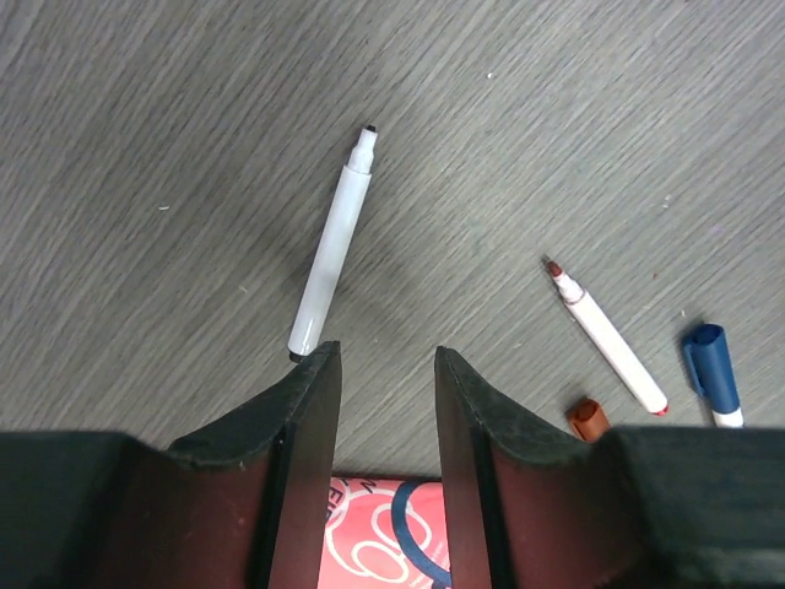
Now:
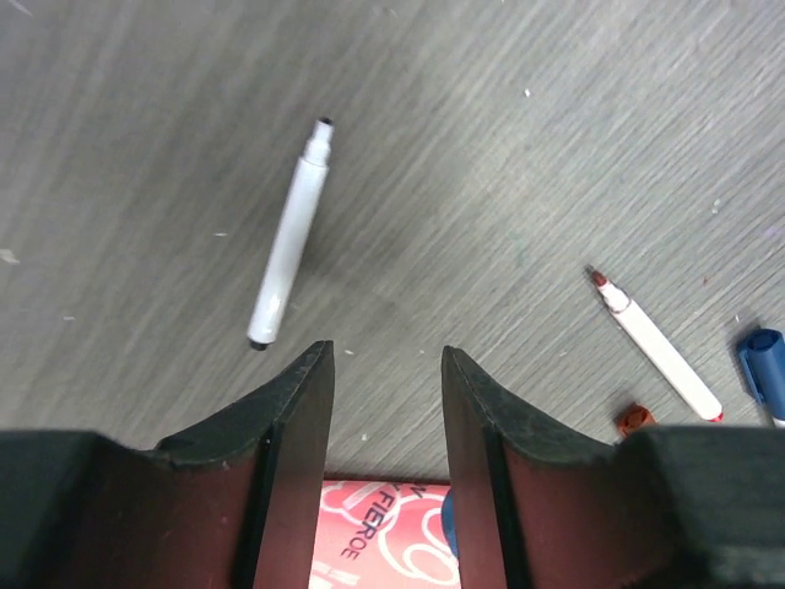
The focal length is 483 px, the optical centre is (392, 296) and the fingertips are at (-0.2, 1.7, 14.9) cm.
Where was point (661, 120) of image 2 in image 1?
[618, 112]
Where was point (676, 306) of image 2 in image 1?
[627, 299]
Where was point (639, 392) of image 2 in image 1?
[590, 385]
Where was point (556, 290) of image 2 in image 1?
[512, 280]
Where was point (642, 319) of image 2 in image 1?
[595, 311]
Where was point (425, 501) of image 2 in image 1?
[375, 496]
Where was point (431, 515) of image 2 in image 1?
[381, 511]
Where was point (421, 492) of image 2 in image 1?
[371, 487]
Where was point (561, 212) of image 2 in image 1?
[519, 200]
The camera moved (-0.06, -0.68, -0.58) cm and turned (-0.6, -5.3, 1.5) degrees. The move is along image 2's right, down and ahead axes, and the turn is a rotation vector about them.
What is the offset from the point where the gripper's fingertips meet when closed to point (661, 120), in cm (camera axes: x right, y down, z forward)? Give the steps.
In image 1: (618, 112)
Lens distortion: small
With the camera's turn undone = (618, 112) rotated by (0.6, 5.3, -1.5) degrees = (671, 90)
Parallax in y = 90 - 120 = -30 px
Pixels from centre = 90 - 296 = -206 px
Depth = (focal length × move down - pixels from centre × move ahead) / parallax = (483 × (-0.68) - (-206) × (-0.58)) / (-30) = (-328.44 - 119.48) / (-30) = -447.92 / (-30) = 14.9 cm
Right of the camera = (x - centre x) × depth / focal length = (661 - 392) × 14.9 / 483 = 8.3 cm
Down from the camera = (y - centre y) × depth / focal length = (120 - 296) × 14.9 / 483 = -5.4 cm
From the fingertips = (right, down, depth) - fingertips = (8.3, -5.4, 14.9) - (-0.2, 1.7, 14.9) = (8.5, -7.1, 0.0) cm
Would the fingertips close on that exact spot? no
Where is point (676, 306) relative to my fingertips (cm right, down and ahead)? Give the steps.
In image 1: (627, 299)
Lens distortion: small
With the camera's turn undone = (627, 299) rotated by (0.6, 5.3, -1.5) degrees = (685, 287)
Parallax in y = 287 - 306 = -19 px
Pixels from centre = 287 - 296 = -9 px
Depth = (focal length × move down - pixels from centre × move ahead) / parallax = (483 × (-0.68) - (-9) × (-0.58)) / (-19) = (-328.44 - 5.22) / (-19) = -333.66 / (-19) = 17.6 cm
Right of the camera = (x - centre x) × depth / focal length = (676 - 392) × 17.6 / 483 = 10.3 cm
Down from the camera = (y - centre y) × depth / focal length = (306 - 296) × 17.6 / 483 = 0.4 cm
From the fingertips = (right, down, depth) - fingertips = (10.3, 0.4, 17.6) - (-0.2, 1.7, 14.9) = (10.5, -1.3, 2.7) cm
Would the fingertips close on that exact spot? no
